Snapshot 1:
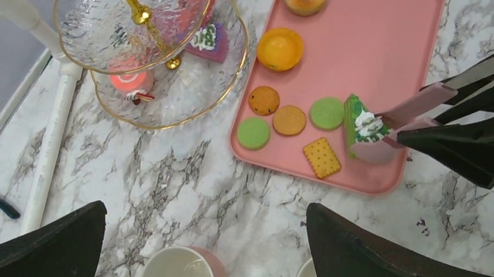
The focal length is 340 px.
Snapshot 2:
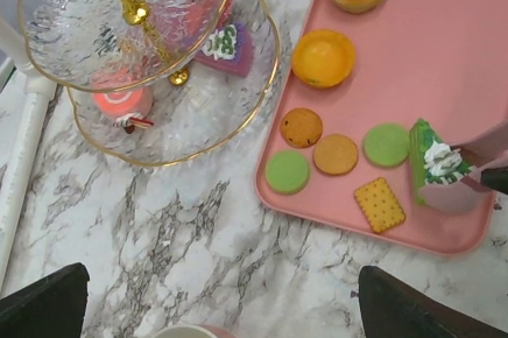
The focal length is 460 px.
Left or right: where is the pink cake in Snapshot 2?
Left
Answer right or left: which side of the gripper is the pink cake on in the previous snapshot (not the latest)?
Left
